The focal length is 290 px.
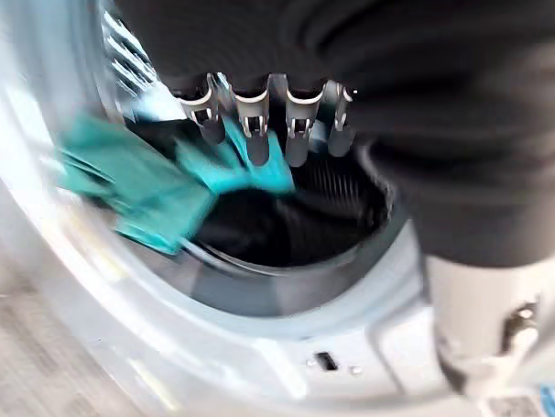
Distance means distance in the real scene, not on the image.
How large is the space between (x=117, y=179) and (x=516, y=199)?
296 mm

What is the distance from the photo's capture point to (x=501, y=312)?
2.86 inches

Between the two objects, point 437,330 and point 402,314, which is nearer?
point 437,330

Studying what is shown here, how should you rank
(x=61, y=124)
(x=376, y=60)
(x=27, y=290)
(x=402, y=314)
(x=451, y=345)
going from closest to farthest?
(x=376, y=60), (x=451, y=345), (x=402, y=314), (x=61, y=124), (x=27, y=290)

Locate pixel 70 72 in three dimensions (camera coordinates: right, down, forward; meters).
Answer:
(-0.179, -0.117, 0.257)

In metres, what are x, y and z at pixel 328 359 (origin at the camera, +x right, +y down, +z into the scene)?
(0.037, 0.111, 0.205)

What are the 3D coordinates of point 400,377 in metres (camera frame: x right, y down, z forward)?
(0.080, 0.109, 0.180)

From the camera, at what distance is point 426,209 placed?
0.064 meters

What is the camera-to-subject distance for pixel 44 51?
0.773 ft

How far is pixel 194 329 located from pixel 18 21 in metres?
0.278

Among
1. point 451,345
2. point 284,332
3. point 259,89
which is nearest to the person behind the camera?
point 451,345

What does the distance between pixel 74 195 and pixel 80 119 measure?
0.245 ft

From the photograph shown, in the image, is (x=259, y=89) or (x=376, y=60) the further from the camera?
(x=259, y=89)

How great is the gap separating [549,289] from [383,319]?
0.266ft

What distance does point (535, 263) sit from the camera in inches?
2.42

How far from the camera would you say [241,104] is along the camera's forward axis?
0.131 m

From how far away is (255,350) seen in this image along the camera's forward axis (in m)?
0.242

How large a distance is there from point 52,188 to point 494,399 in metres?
0.400

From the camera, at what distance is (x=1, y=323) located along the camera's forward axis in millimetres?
375

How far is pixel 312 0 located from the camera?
2.07 inches

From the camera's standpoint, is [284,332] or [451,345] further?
[284,332]

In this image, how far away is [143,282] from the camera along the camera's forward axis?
0.295 m

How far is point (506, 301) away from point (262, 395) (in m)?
0.245
